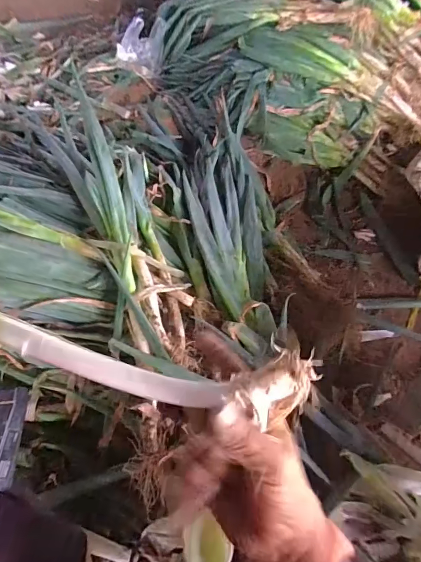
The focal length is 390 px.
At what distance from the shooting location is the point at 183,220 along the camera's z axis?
2.878 ft

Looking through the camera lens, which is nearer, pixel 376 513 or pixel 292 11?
pixel 376 513

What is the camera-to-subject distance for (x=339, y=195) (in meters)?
1.17

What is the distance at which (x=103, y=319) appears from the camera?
73.1 cm

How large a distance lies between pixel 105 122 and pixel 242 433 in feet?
4.28

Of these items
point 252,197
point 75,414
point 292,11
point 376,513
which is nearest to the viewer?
point 376,513

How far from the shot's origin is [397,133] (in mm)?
1116

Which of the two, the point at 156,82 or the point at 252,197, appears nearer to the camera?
the point at 252,197

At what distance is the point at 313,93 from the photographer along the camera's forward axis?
1.17m

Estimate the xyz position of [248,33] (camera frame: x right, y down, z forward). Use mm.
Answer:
(120, -784, 1227)

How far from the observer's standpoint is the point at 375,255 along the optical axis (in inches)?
39.88

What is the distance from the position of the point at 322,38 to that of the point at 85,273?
3.181ft

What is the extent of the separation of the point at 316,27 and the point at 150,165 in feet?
2.11

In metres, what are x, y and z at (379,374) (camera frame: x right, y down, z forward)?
(0.371, 0.205, 0.845)

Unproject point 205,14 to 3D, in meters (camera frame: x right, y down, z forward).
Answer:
(-0.017, -0.909, 1.319)

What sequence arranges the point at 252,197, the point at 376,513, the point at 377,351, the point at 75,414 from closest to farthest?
the point at 376,513 < the point at 75,414 < the point at 377,351 < the point at 252,197

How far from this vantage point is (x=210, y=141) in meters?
1.22

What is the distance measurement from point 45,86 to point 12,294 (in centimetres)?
108.4

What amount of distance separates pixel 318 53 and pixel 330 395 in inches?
38.11

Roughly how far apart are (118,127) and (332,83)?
2.284 ft

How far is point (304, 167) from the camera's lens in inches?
48.26

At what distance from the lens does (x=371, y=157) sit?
45.11 inches
